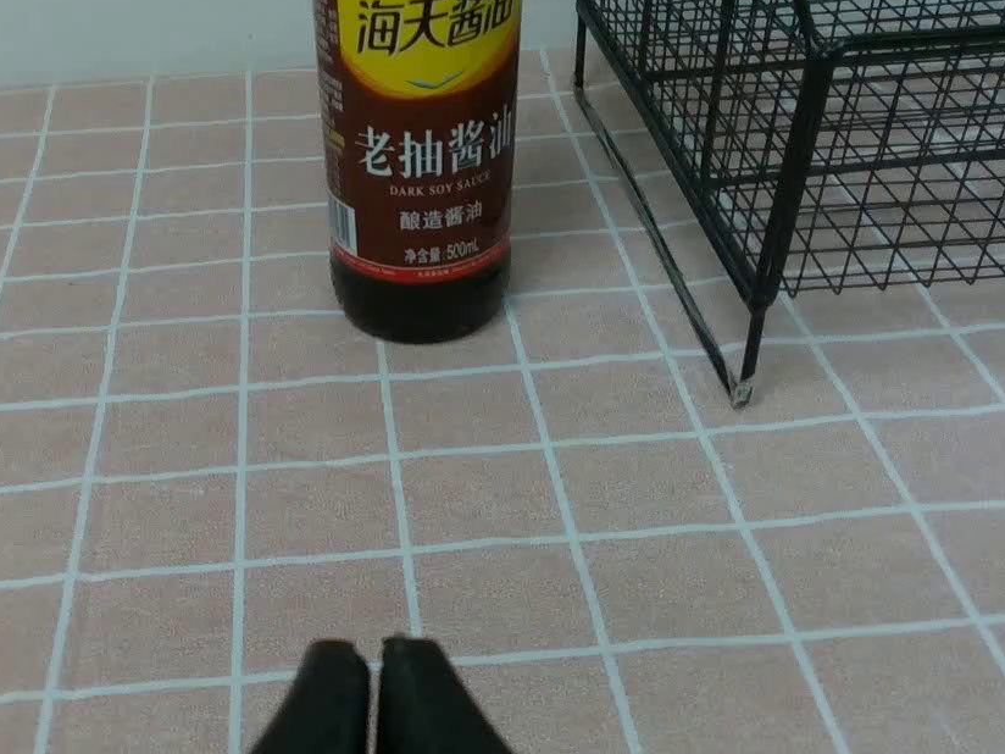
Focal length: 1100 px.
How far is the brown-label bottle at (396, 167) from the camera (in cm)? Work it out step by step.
Real size ≈ 6.3 cm
Edge pixels: (325, 167), (512, 167)
Apparent size = 512 − 325 = 187 px
Distance = focal length × real size ÷ apparent size = 1100 × 6.3 ÷ 187 = 37.1 cm
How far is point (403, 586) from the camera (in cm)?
32.1
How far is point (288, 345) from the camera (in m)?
0.407
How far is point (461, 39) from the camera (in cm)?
32.3
